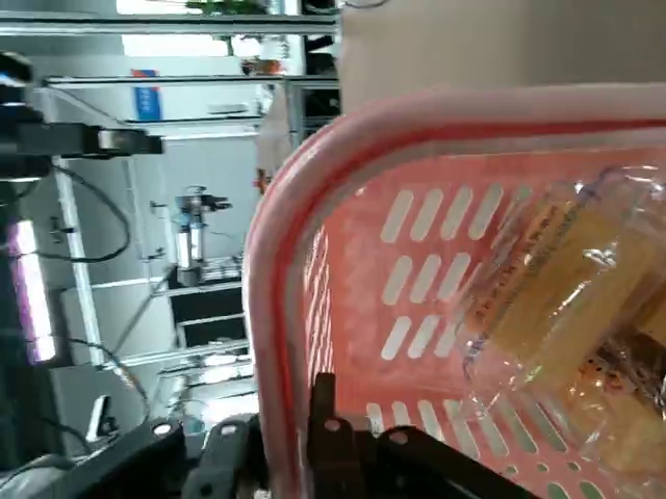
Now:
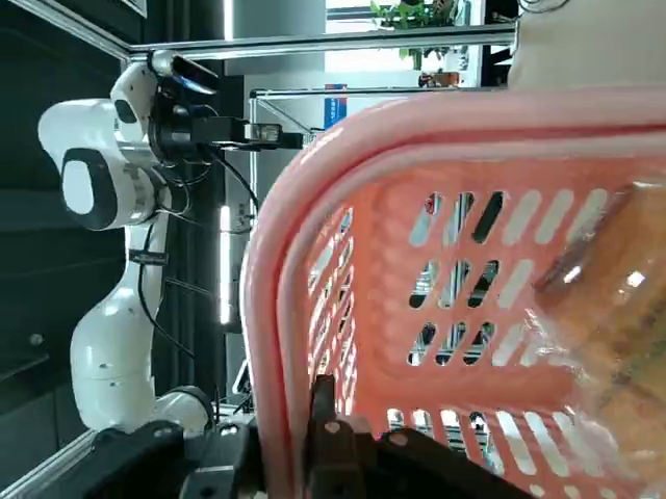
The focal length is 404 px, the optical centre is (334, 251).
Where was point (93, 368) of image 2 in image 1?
out of view
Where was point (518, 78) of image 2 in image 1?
[347, 68]
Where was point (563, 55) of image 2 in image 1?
[391, 49]
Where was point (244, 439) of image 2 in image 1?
on the gripper
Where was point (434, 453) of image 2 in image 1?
on the gripper
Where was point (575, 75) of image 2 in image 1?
[406, 68]
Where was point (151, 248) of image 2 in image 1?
out of view
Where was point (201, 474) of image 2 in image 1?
on the gripper
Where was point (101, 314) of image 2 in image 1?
out of view
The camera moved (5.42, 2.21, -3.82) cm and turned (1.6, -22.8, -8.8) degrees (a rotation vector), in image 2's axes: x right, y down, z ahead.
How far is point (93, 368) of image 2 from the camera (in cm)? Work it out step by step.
Match in image 1: out of view, so can't triangulate
Estimated depth ≈ 59.0 cm
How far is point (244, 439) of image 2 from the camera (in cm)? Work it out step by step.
Match in image 1: it moves with the camera, so can't triangulate
Estimated depth ≈ 10.3 cm
